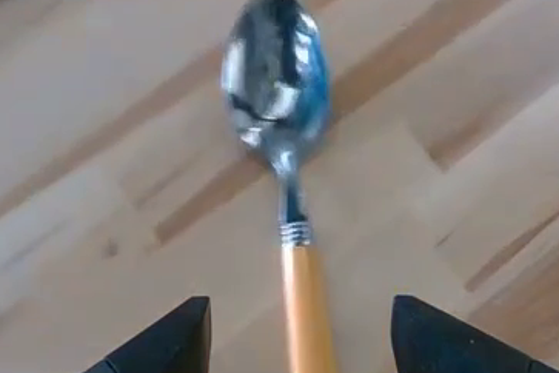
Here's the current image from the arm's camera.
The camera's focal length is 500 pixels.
how far do I still have to push forward to be even with the spoon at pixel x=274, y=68
Measure in centimetres.

10.3 centimetres.

L/R offset to the spoon from the tips in centimetres?

Left 0.6 centimetres.

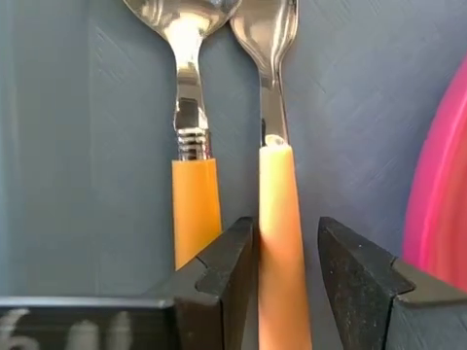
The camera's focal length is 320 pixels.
how far do I still have to push forward to be even with the spoon at pixel x=185, y=19
Measure in centimetres.

1.0 centimetres.

L/R offset to the spoon at pixel x=185, y=19 from the tips in centimetres?

Left 3.3 centimetres.

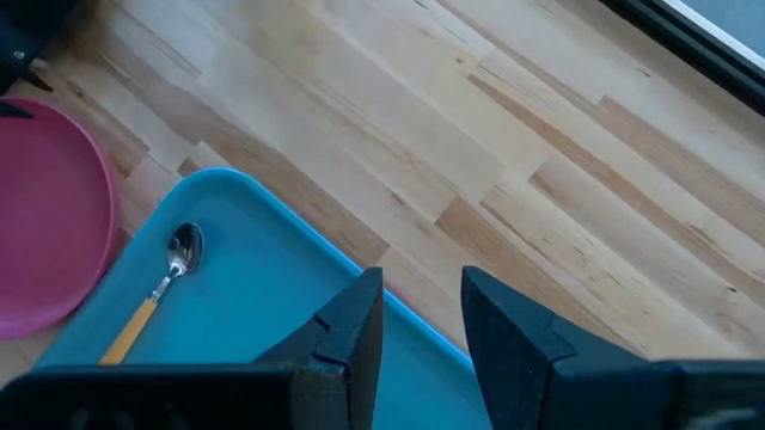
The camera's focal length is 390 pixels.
how far do I still have to push forward to be even with the spoon
Measure in centimetres.

25.8 centimetres.

L/R offset to the tray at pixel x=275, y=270 from the tips in centimetres?

Left 12.9 centimetres.

